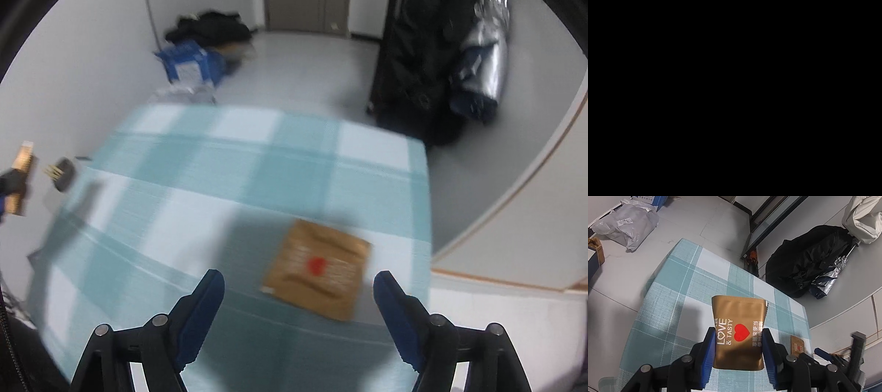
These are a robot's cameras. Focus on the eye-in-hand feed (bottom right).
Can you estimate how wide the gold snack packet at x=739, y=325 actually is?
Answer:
Approx. 36 mm.
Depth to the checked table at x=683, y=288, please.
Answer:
Approx. 222 mm.
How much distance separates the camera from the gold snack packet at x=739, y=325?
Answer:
Approx. 108 mm.
